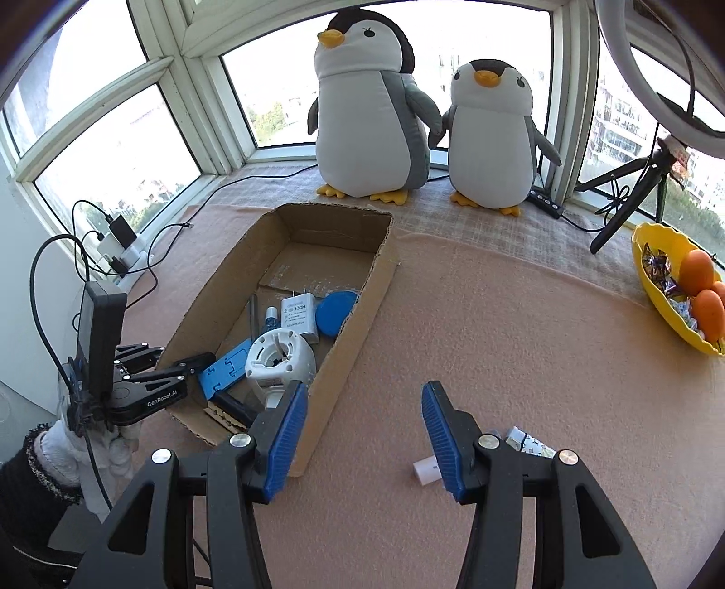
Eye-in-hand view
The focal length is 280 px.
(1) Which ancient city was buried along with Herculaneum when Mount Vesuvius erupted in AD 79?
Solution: Pompeii
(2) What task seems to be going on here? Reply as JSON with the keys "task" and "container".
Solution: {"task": "sorting or packing small items from the table", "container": "cardboard box"}
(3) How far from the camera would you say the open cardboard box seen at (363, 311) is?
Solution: 23.6 centimetres
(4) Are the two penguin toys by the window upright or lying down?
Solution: Both penguin toys are upright.
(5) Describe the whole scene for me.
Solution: A table covered with a pinkish-brown cloth stands beside large windows, with two plush penguins on the sill side and a yellow bowl of orange fruit on the right. An open cardboard box holding assorted small items sits left of centre, and a couple of small objects lie on the cloth. Dark gripper fingers with blue pads reach in from the bottom, and a gloved hand is at the left beside another device.
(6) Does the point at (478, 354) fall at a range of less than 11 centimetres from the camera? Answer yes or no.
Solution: No
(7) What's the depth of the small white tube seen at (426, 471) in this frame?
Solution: 18.2 centimetres
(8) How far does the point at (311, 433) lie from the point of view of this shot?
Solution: 20.4 centimetres
